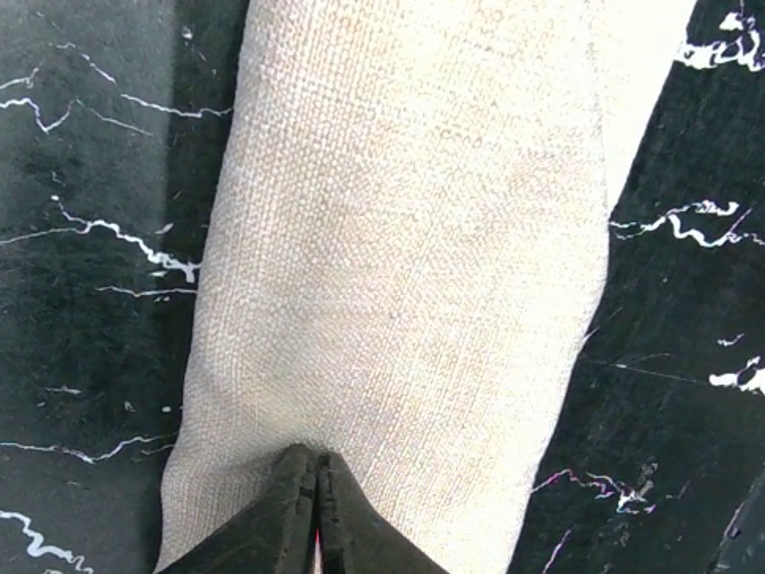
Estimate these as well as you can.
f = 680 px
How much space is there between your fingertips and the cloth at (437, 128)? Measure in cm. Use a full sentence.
From the end effector fingertips to the cloth at (437, 128) it is 7.3cm.
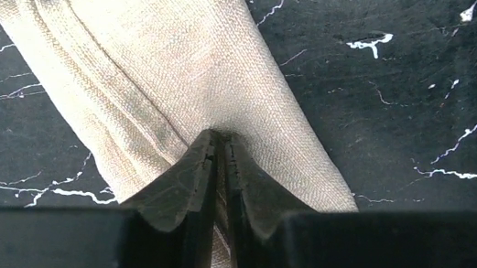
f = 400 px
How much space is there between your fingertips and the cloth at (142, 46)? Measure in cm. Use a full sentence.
From the end effector fingertips to the cloth at (142, 46) it is 4.4cm.
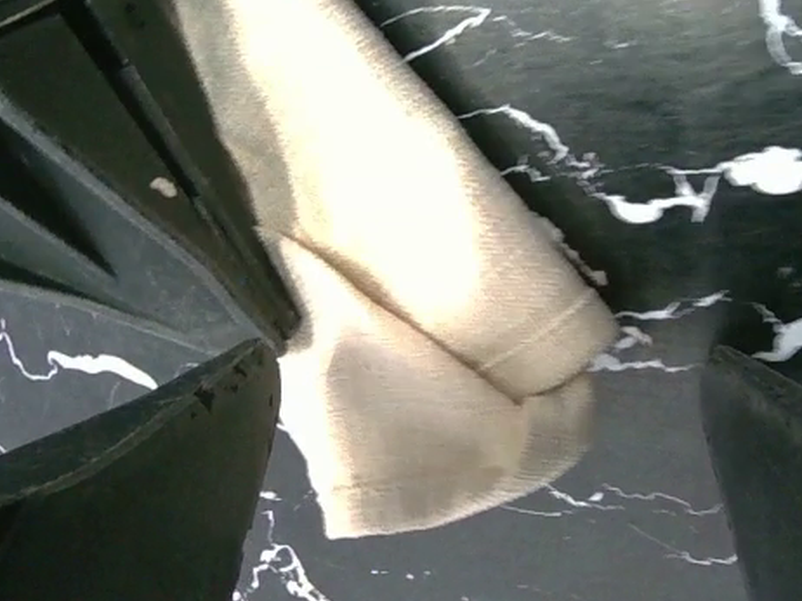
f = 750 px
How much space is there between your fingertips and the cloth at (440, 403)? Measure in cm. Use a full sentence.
From the end effector fingertips to the cloth at (440, 403) it is 1.4cm.
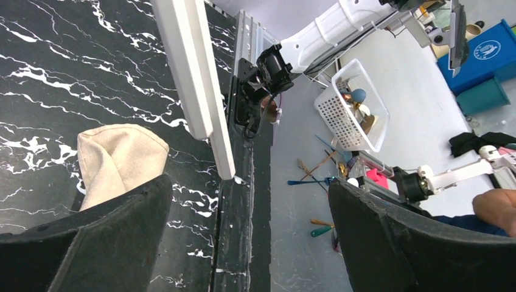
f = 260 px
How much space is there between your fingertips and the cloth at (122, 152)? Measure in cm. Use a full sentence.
From the end effector fingertips to the cloth at (122, 152) it is 25.9cm.
